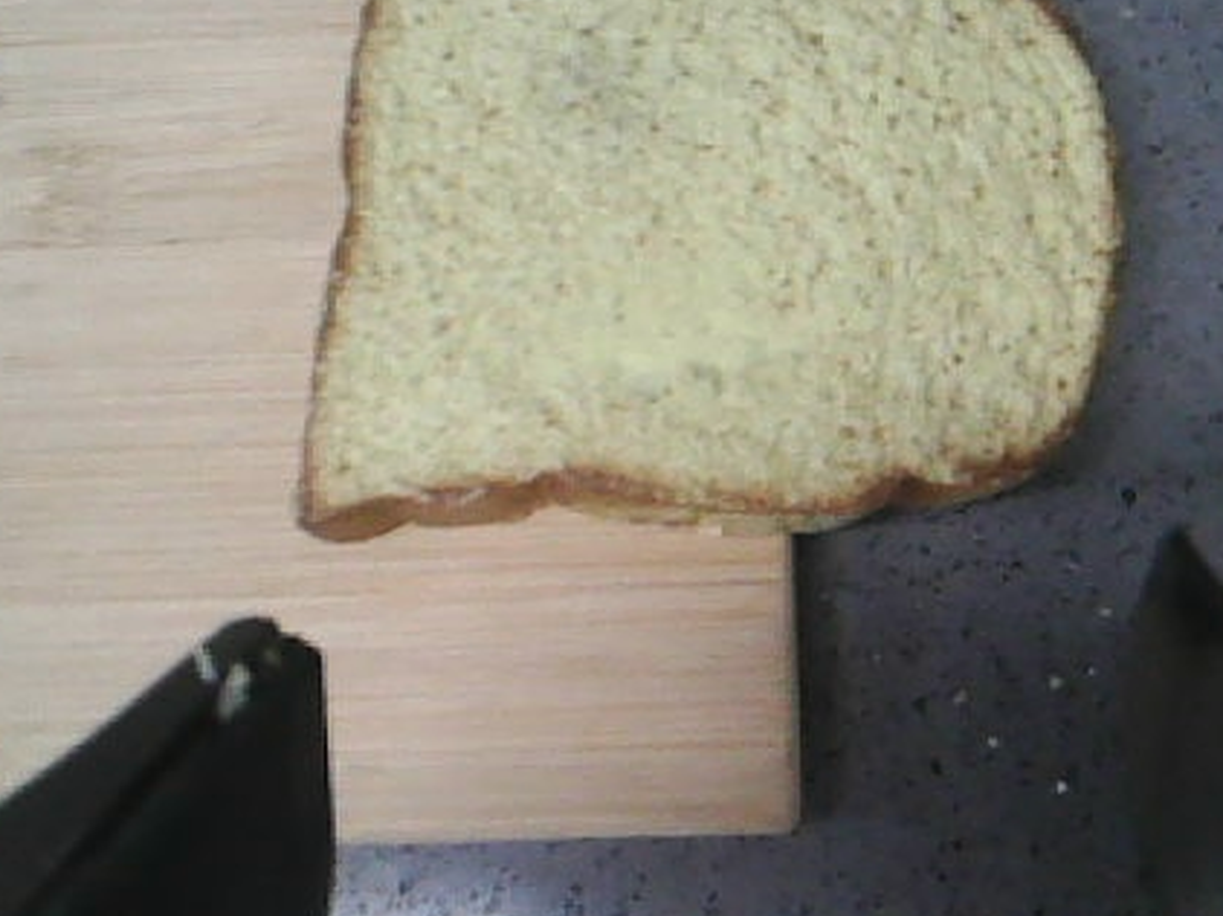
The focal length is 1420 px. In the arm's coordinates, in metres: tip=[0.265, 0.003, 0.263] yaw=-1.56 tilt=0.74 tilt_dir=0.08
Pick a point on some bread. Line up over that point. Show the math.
Bread: at (734, 224)
Going straight down, the gripper lands at: (775, 804)
Gap right in the picture ≈ -0.003 m
Gap up in the picture ≈ 0.097 m
Picture right, in the arm's axes = (cos(yaw), sin(yaw)) = (cos(-1.56), sin(-1.56)) = (0.011, -1.000)
Picture up, in the arm's axes = (-sin(yaw), cos(yaw)) = (1.000, 0.011)
Move = gap right * picture right + gap up * picture up = -0.003 * (0.011, -1.000) + 0.097 * (1.000, 0.011) = (0.097, 0.004) m
Goal = tip + move = (0.265, 0.003) + (0.097, 0.004) = (0.362, 0.007) m
Length of the move = sqrt(0.097^2 + 0.004^2) = 0.097 m
Lined up already (within 0.02 m)? 0.097 >= 0.02, so no
